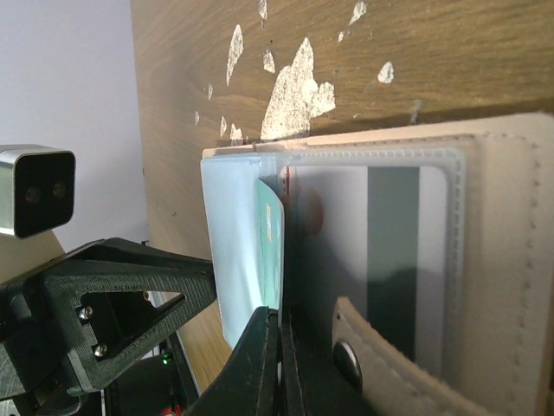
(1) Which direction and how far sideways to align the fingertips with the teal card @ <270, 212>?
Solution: Left: 0.3cm
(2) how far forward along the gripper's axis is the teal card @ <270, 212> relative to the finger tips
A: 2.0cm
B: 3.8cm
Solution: A
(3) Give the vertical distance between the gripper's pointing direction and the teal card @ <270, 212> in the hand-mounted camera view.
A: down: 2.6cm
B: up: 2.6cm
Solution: B
